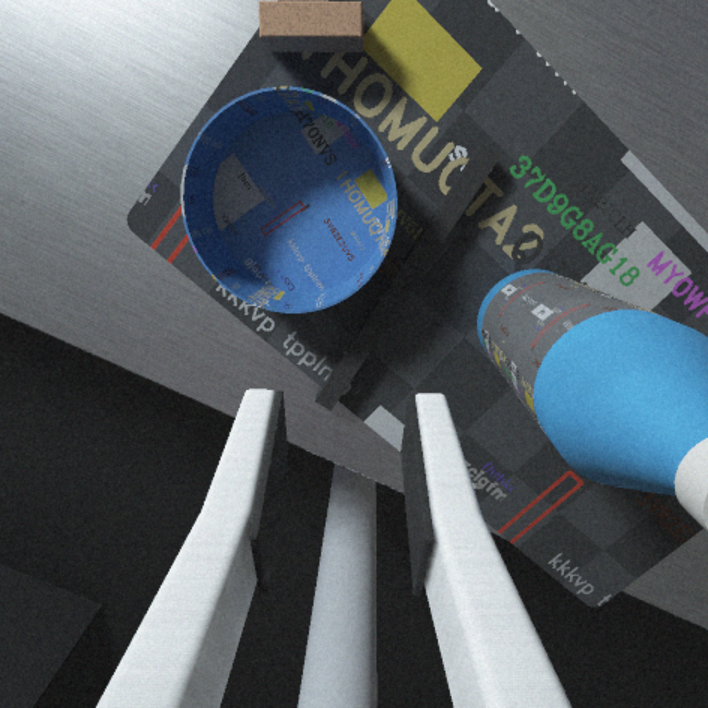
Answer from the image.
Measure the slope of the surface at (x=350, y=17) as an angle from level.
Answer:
Around 0 degrees.
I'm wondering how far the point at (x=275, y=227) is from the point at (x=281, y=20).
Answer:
Around 10.9 cm.
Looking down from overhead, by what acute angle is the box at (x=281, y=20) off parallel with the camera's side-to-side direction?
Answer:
Around 1 degree.
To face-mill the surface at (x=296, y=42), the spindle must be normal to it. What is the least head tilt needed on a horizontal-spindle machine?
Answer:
Around 2 degrees.
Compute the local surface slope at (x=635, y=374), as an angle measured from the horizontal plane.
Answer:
Around 62 degrees.
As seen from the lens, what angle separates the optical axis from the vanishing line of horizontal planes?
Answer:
Around 72 degrees.
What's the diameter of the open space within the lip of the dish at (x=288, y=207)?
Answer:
Around 11.4 cm.
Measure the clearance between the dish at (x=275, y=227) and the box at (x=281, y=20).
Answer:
Around 2.8 cm.
